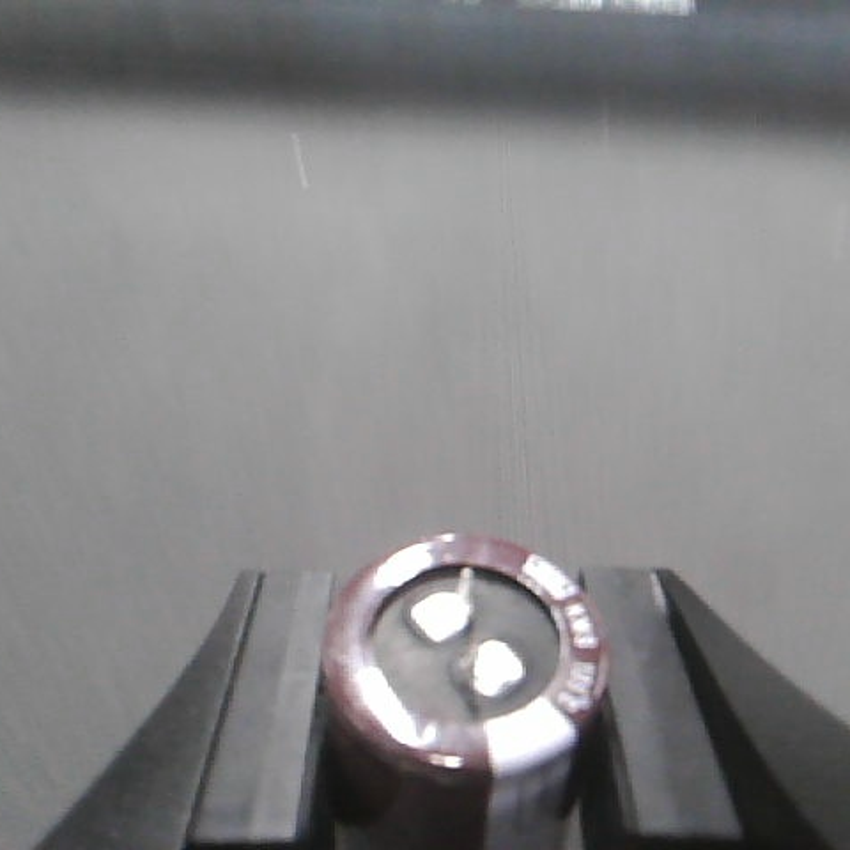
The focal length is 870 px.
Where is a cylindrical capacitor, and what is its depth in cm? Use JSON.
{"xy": [464, 654], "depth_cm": 9.2}
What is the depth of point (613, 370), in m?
0.35
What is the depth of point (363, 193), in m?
0.49
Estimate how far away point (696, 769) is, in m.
0.08
